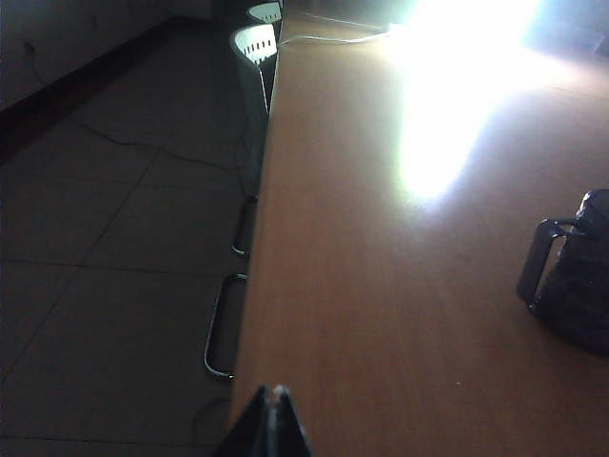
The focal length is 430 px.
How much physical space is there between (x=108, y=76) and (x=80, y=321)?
2762 mm

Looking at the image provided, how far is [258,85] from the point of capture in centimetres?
68.1

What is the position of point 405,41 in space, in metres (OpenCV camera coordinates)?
(0.318, -0.642, 1.480)

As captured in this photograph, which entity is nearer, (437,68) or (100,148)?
(437,68)

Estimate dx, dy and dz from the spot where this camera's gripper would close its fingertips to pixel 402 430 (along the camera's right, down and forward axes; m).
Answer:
(0.059, 0.073, 0.145)

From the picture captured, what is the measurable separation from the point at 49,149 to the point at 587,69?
246.8 cm

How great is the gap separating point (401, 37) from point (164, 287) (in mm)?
1220

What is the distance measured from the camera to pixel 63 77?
292.8 cm

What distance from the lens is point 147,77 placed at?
3600 mm

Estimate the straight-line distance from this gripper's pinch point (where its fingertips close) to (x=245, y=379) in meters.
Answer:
0.171

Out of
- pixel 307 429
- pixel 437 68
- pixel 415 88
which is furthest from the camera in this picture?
pixel 437 68

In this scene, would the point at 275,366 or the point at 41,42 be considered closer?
the point at 275,366

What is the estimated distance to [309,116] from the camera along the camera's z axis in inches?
27.35

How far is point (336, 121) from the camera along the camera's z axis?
69.1 cm

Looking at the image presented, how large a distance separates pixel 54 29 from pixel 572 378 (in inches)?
133.81

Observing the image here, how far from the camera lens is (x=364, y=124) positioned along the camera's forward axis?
0.694m

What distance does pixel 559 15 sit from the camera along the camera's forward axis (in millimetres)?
1836

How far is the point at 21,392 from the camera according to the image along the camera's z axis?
44.41 inches

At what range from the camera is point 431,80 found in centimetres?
102.5

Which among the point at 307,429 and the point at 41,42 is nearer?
the point at 307,429

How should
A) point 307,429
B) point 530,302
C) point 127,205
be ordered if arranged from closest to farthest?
point 307,429, point 530,302, point 127,205

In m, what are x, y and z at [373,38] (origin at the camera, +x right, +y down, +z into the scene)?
(0.204, -0.642, 1.457)

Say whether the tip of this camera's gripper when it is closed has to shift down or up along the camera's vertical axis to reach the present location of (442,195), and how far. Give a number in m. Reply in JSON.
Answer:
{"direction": "up", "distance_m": 0.078}

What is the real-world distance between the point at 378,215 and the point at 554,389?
221mm

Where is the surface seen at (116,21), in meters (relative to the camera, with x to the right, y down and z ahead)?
(-1.652, -1.756, 3.659)

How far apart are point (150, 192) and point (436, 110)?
62.66 inches

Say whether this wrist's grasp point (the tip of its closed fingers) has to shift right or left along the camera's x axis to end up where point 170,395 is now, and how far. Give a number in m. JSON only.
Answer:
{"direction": "left", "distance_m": 0.374}
